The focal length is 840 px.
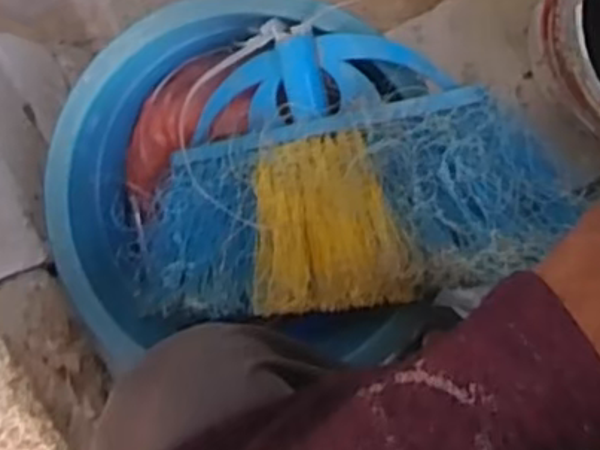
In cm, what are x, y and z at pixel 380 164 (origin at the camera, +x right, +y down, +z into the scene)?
(4.6, -3.5, 47.6)

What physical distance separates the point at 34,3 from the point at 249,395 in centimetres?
62.8

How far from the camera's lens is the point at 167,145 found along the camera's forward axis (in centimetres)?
59.6

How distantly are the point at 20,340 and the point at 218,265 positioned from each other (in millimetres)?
124

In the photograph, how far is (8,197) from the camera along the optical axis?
0.555 metres

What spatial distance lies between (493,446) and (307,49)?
0.928 feet

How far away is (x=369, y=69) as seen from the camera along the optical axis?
0.500 meters

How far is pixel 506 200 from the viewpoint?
43.9cm

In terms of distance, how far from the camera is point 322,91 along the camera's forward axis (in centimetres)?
51.2

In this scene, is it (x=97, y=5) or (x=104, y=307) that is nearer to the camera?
(x=104, y=307)

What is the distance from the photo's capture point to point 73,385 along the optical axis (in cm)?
52.9

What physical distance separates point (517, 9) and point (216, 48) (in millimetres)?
289

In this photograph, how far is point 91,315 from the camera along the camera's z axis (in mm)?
549

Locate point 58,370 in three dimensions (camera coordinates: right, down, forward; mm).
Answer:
(-143, 85, 524)

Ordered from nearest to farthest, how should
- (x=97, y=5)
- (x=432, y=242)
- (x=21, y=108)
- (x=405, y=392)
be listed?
1. (x=405, y=392)
2. (x=432, y=242)
3. (x=21, y=108)
4. (x=97, y=5)

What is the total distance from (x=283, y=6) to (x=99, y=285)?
213mm

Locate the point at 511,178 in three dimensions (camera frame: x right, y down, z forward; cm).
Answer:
(11.2, -2.5, 43.8)

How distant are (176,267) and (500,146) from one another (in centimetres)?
23.2

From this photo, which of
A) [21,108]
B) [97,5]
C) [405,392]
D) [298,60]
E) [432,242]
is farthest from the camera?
[97,5]

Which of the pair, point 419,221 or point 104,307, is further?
point 104,307

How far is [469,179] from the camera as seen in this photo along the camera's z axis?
446 millimetres

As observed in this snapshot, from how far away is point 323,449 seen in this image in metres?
0.327

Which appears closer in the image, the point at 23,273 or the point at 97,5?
the point at 23,273
